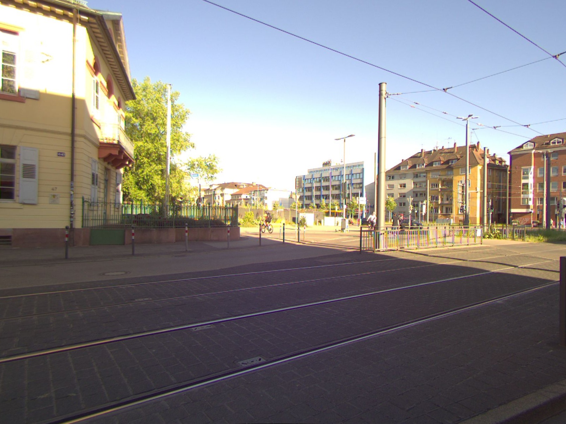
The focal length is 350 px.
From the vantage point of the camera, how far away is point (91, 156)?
50.7ft

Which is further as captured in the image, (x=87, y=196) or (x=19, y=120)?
(x=87, y=196)

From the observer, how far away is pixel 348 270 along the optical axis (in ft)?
28.4

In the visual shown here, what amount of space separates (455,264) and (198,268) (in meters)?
6.86

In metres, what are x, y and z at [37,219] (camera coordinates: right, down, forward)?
(-9.32, 0.30, 13.11)

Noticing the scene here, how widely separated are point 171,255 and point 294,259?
434 cm

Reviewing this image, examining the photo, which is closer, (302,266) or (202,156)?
(302,266)

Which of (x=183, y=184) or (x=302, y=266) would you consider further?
(x=183, y=184)

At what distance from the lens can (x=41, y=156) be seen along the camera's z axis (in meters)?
13.2

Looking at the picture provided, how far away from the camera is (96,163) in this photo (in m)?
16.5

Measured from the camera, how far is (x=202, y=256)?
11367 mm

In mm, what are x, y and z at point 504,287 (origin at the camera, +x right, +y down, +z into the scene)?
(4336, 1426, 6873)

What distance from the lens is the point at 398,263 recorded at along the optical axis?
10065mm

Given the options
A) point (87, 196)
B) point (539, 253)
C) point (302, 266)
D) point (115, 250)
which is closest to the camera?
point (302, 266)

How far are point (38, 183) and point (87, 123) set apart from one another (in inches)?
128

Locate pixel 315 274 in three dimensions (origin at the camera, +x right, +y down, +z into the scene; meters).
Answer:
(0.74, 1.37, 8.00)

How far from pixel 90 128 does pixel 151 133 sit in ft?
139

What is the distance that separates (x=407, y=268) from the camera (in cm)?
893

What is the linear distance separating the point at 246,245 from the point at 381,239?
227 inches

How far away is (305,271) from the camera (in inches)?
327

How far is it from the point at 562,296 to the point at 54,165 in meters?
15.9

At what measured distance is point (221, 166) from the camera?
2415 inches

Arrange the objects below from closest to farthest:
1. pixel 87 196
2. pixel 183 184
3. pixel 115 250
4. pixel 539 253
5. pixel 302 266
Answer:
1. pixel 302 266
2. pixel 115 250
3. pixel 539 253
4. pixel 87 196
5. pixel 183 184
